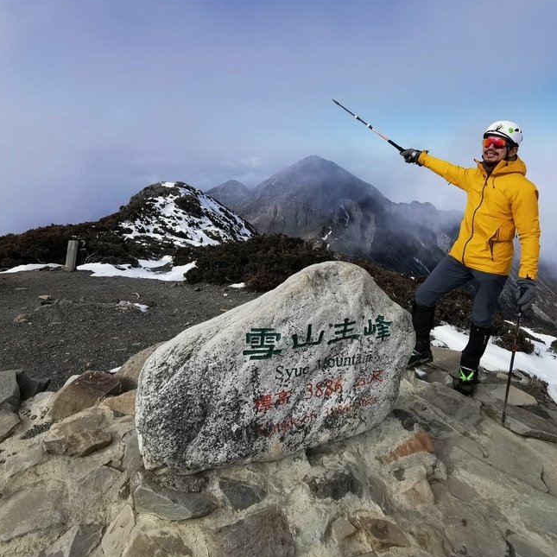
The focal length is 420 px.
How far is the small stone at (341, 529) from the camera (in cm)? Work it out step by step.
Edge pixels: (331, 539), (351, 521)
Physical size ≈ 19.9 cm
Size in the image = √((351 - 331)² + (539 - 521)²) = 27 px
Distance = focal length × physical size / size in the image = 420 × 19.9 / 27 = 309.6 cm
